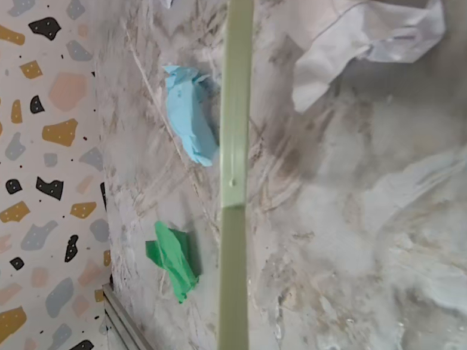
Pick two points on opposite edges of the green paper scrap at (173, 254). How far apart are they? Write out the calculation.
Physical size ≈ 5.8 cm
Edge pixels: (155, 227), (195, 286)
Apparent size = √((195 − 155)² + (286 − 227)²) = 71 px
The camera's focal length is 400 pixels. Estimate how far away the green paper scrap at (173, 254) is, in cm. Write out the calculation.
Depth = focal length × physical size ÷ apparent size = 400 × 5.8 ÷ 71 = 32.7 cm
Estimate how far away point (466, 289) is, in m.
0.14
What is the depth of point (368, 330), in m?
0.18
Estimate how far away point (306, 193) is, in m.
0.21
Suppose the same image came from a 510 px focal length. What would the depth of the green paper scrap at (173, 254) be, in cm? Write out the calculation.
Depth = focal length × physical size ÷ apparent size = 510 × 5.8 ÷ 71 = 41.7 cm
